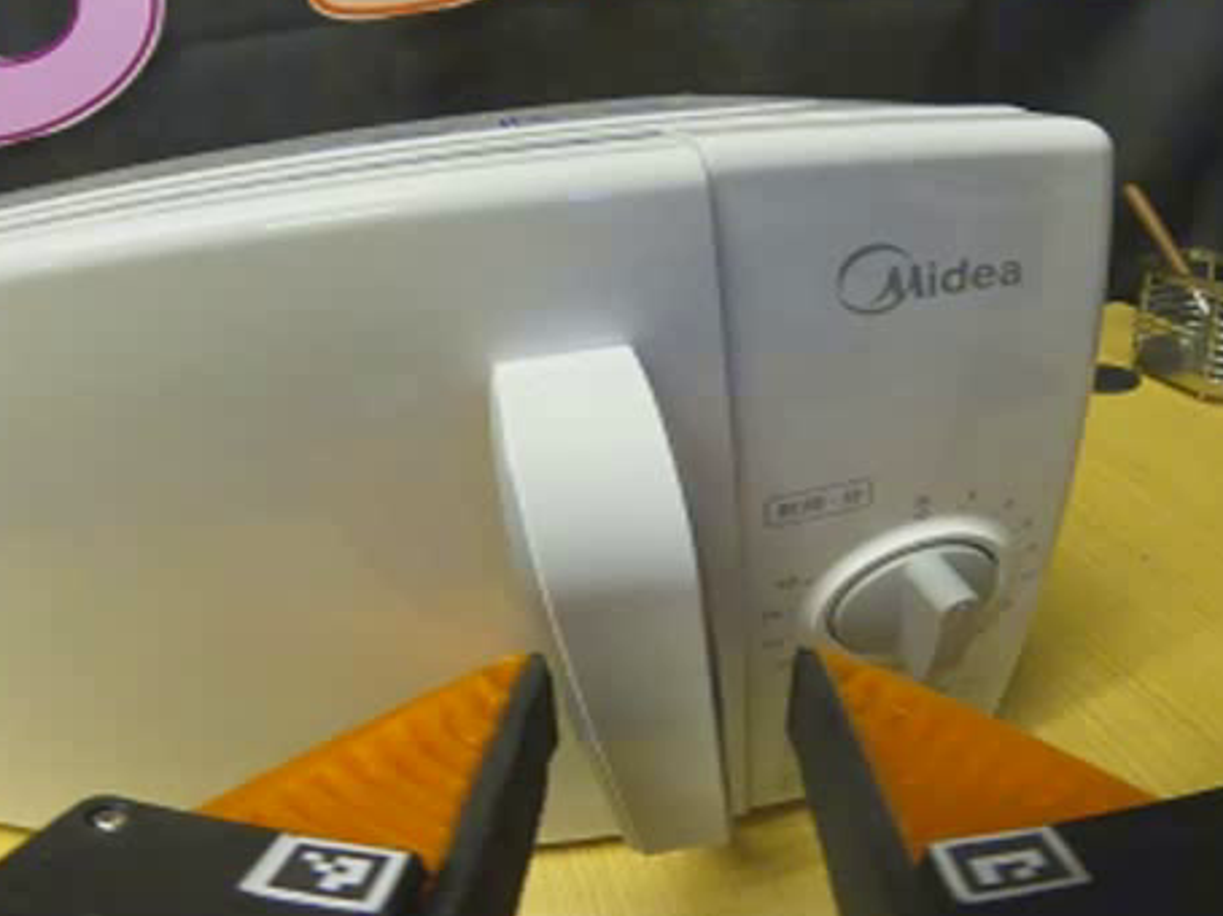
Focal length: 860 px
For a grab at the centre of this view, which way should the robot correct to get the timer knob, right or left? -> Right
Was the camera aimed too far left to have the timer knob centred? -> Yes
